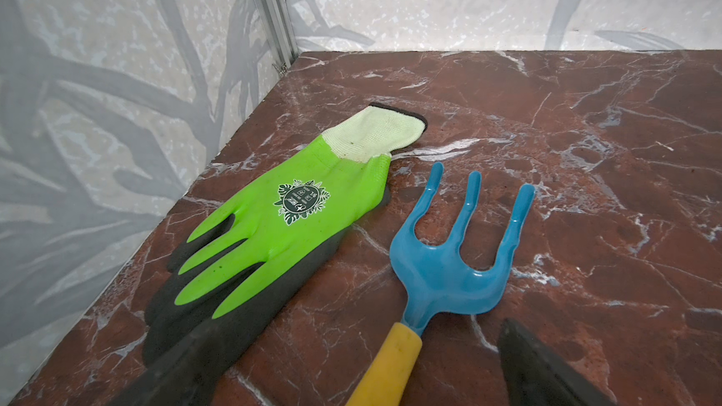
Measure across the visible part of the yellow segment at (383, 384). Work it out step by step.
Actual span: about 1.9 cm
Edge pixels: (365, 373), (401, 395)
Apparent span = sqrt((401 - 365)^2 + (395 - 373)^2) = 42 px
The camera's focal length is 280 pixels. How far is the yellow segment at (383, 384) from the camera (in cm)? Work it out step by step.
Distance = focal length * actual span / apparent span = 280 * 1.9 / 42 = 12.7 cm
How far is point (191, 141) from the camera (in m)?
0.340
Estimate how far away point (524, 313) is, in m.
0.161
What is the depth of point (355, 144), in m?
0.253
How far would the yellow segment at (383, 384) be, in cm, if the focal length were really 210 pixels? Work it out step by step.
Distance = focal length * actual span / apparent span = 210 * 1.9 / 42 = 9.5 cm
